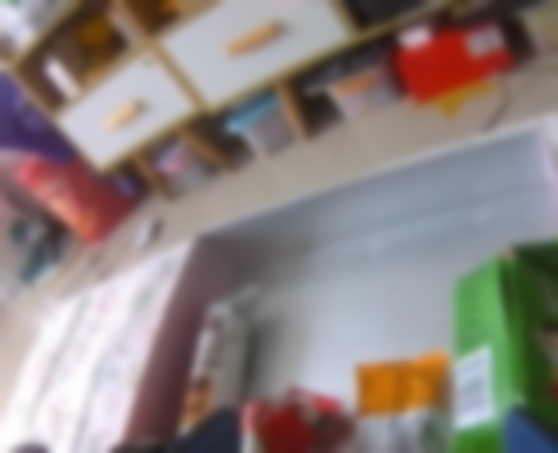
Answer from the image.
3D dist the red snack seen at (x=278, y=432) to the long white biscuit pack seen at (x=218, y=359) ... 8.2 centimetres.
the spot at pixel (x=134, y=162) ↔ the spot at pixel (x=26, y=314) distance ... 70.5 centimetres.
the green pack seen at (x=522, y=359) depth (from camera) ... 17.4 centimetres.
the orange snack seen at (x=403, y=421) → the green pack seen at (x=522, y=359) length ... 7.3 centimetres.
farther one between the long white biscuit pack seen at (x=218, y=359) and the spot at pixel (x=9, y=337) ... The spot at pixel (x=9, y=337).
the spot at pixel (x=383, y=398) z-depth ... 24.1 centimetres.
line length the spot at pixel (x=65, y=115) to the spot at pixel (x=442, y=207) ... 119.1 centimetres.
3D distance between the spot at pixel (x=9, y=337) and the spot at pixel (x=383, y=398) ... 177.4 centimetres.
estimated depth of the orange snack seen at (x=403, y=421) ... 22.4 centimetres.
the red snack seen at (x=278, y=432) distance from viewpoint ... 23.6 centimetres.
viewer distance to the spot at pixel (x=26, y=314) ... 168.3 centimetres.
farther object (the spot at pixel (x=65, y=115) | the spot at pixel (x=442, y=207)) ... The spot at pixel (x=65, y=115).
